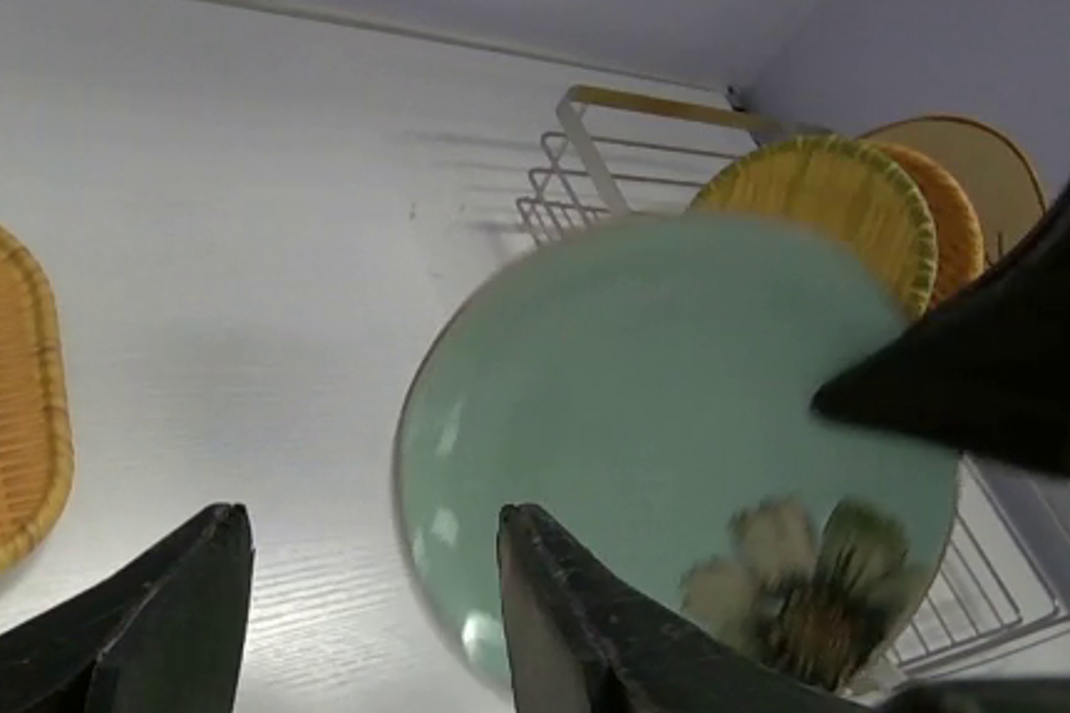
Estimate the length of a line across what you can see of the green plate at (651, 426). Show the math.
Actual size ≈ 19.0 cm
Opposite edges: (395, 446), (954, 454)
Size in pixels = √((954 - 395)² + (454 - 446)²) = 559 px
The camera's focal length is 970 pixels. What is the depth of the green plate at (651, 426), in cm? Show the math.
Distance = focal length × actual size / size in pixels = 970 × 19.0 / 559 = 33.0 cm
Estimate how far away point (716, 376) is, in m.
0.34
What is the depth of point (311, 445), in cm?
49.9
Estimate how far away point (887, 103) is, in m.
0.89
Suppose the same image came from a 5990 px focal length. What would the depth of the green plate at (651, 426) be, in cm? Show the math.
Distance = focal length × actual size / size in pixels = 5990 × 19.0 / 559 = 203.6 cm
